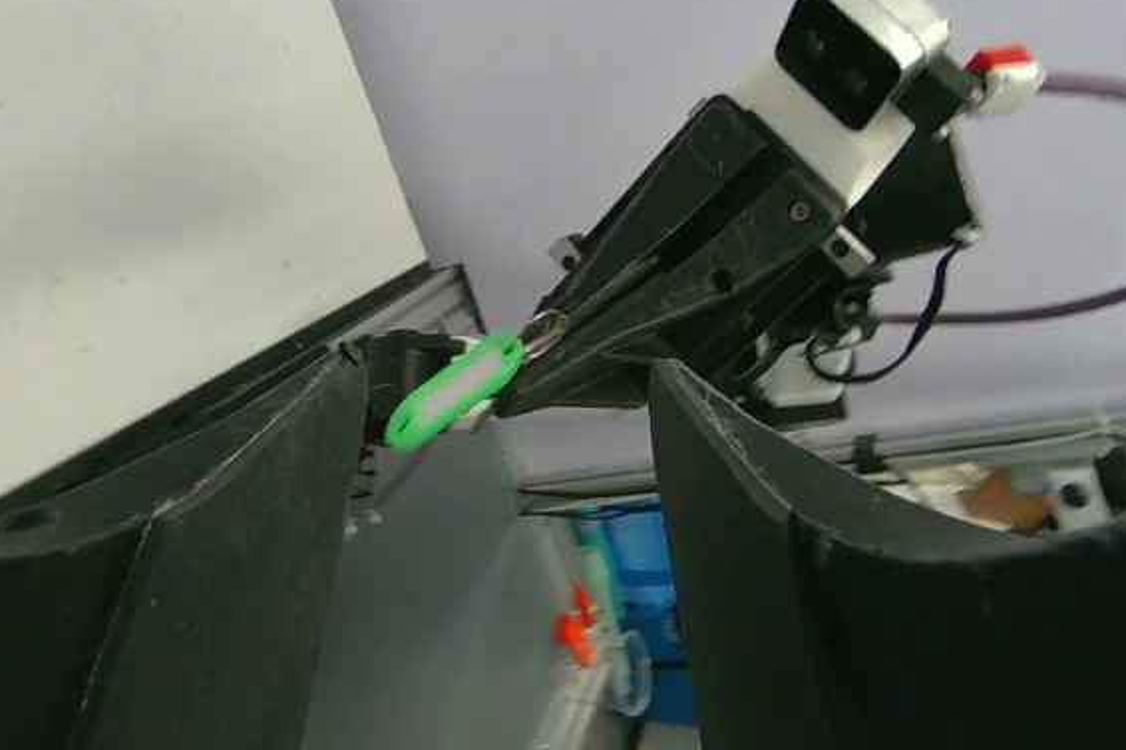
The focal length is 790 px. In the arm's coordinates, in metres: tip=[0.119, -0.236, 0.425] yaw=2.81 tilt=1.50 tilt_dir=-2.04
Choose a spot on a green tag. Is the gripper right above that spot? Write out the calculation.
Green tag: pixel (454, 388)
Where the gripper would land: left of the image
Error right in the image ≈ 0.055 m
Error up in the image ≈ 0.026 m
Image right, in the arm's axes = (cos(yaw), sin(yaw)) = (cos(2.81), sin(2.81)) = (-0.946, 0.326)
Image up, in the arm's axes = (-sin(yaw), cos(yaw)) = (-0.326, -0.946)
Move = error right × image right + error up × image up = 0.055 × (-0.946, 0.326) + 0.026 × (-0.326, -0.946) = (-0.061, -0.007) m
New position = tip + move = (0.119, -0.236) + (-0.061, -0.007) = (0.058, -0.243) m
Distance to move = √((-0.061)² + (-0.007)²) = 0.061 m
Lined up (within 0.02 m)? 0.061 ≥ 0.02, so no
